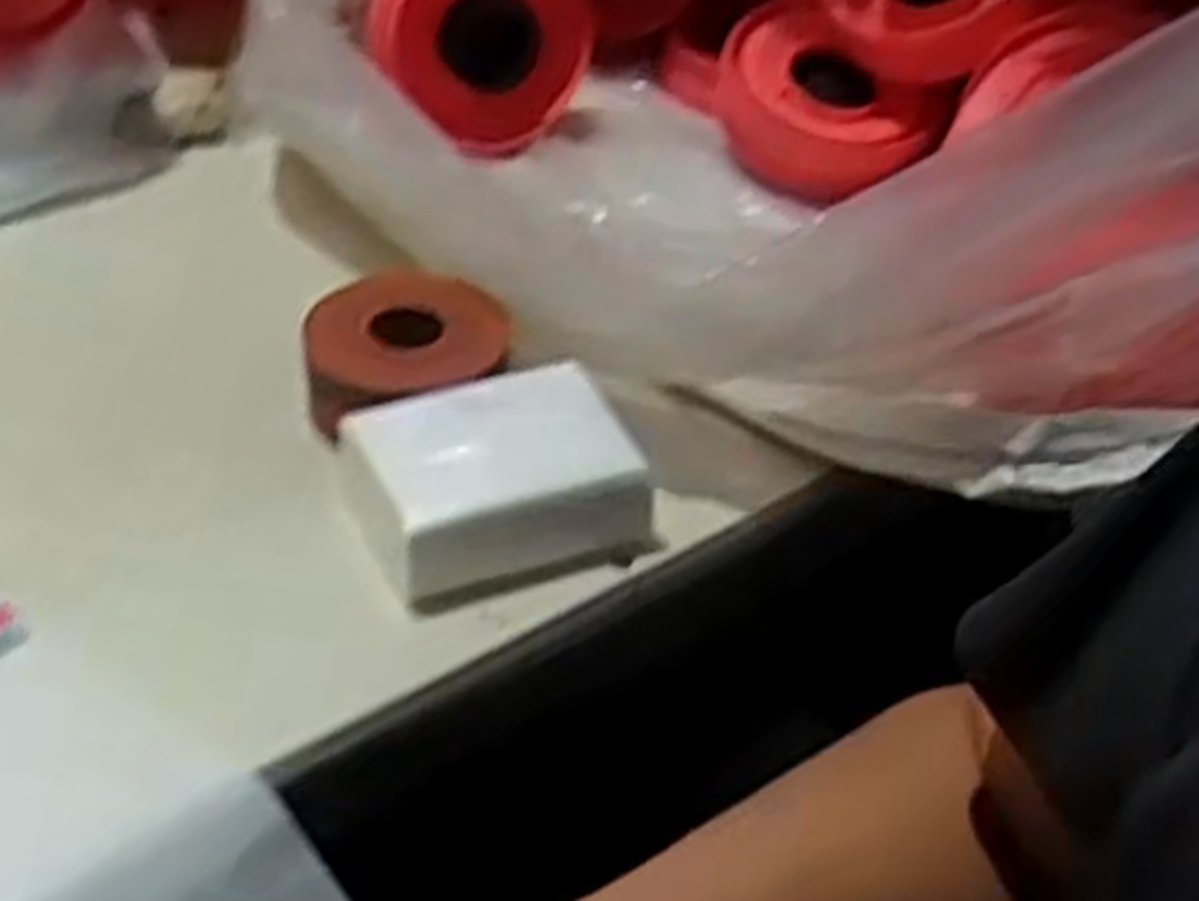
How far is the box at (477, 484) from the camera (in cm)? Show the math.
Endpoints: (358, 523), (639, 447)
Physical span: about 13.1 cm
Span in the image = sqrt((639 - 358)^2 + (523 - 447)^2) = 291 px
Focal length: about 1570 px
Depth = focal length * physical span / span in the image = 1570 * 13.1 / 291 = 70.7 cm
